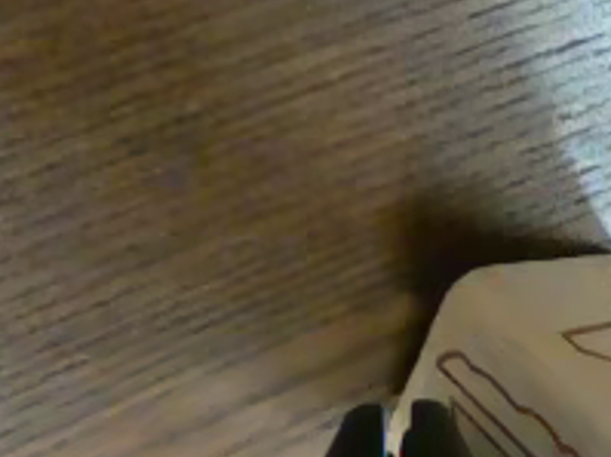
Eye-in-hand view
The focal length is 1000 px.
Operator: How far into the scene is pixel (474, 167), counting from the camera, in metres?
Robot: About 0.104 metres
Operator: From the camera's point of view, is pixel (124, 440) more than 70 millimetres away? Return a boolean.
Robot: True
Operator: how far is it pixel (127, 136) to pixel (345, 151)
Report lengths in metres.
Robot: About 0.021 metres
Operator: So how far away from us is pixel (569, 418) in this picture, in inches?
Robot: About 3.7 inches
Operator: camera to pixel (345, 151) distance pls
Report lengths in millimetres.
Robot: About 99 millimetres
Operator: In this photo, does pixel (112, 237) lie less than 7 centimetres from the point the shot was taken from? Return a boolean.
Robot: False
